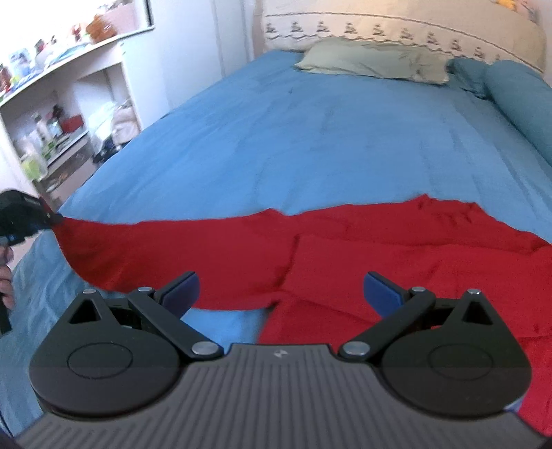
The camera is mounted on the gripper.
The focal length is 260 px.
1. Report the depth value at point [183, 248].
Roughly 0.352 m.
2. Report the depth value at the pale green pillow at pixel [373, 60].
Roughly 0.983 m.
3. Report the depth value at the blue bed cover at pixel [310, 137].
Roughly 0.568 m.
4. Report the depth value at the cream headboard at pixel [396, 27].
Roughly 1.119 m.
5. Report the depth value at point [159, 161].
Roughly 0.516 m.
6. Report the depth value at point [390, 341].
Roughly 0.060 m.
